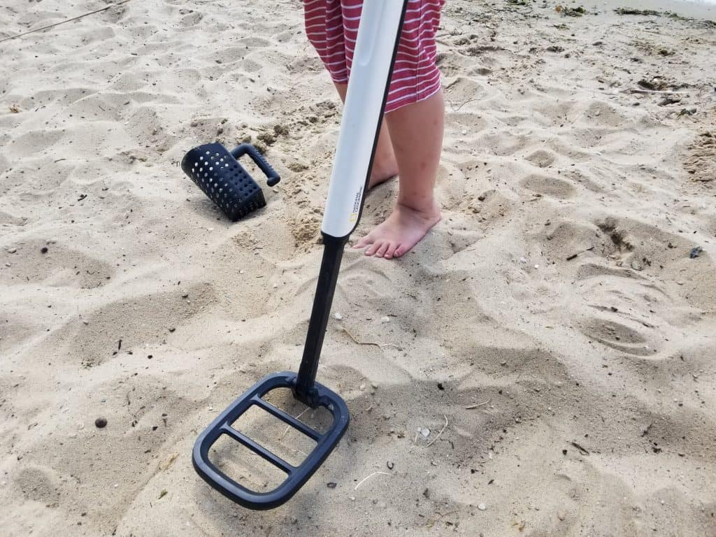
Given point <400, 420> and the black plastic sand scoop located at <228, 177>, return the one farther from the camera.
=> The black plastic sand scoop located at <228, 177>
What's the range from the camera to the black lower shaft located at <319, 319>?
=> 1.08 m
Where along the depth axis is point <596, 395>, counting from the camera?
=> 1.17 m
0.6 m: is point <707, 185> farther than that from the camera? Write 1 for yes and 0 for no.
=> 1
From the camera, how far is point <696, 337>?
=> 1.25 m
what is distance between the black plastic sand scoop located at <228, 177> and the black lower shaft located at <319, 319>
=> 0.59 m
Give me the direct distance from point <707, 185> to point <696, 337>.
=> 0.47 m
